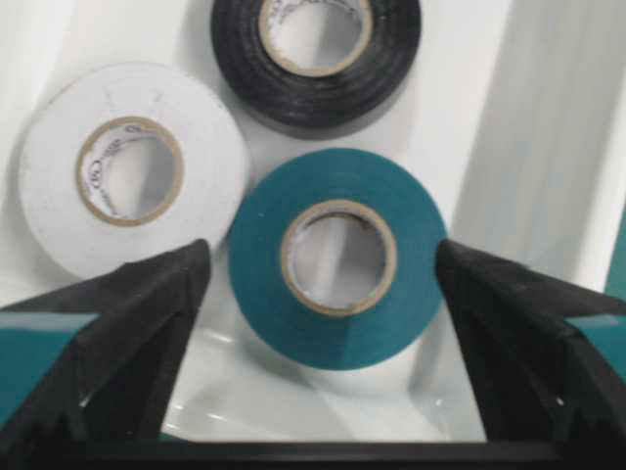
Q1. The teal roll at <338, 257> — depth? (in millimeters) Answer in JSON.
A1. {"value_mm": 215}

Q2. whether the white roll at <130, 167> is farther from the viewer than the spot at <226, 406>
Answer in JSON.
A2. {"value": true}

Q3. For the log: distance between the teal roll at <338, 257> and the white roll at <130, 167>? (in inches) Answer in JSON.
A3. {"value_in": 3.2}

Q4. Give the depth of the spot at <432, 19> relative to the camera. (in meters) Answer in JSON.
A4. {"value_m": 0.224}

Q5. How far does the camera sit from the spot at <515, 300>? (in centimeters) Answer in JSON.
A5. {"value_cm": 11.1}

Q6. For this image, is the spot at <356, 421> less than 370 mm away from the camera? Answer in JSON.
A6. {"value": true}

